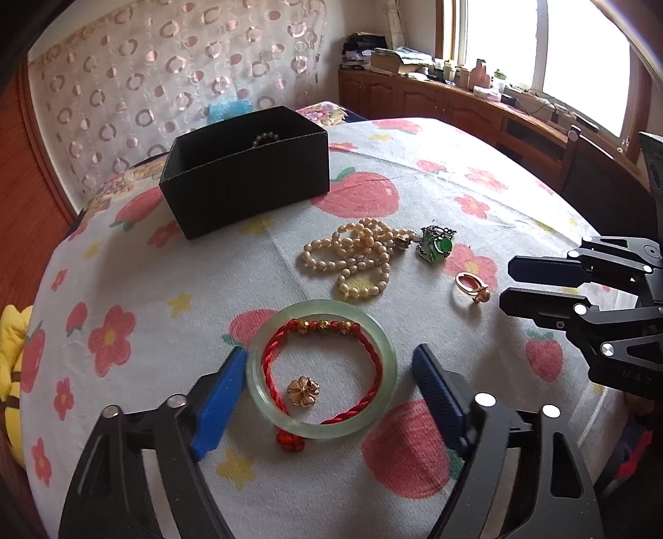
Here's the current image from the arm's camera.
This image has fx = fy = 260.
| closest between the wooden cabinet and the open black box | The open black box |
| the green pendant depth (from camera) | 16 cm |
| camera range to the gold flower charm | 11 cm |
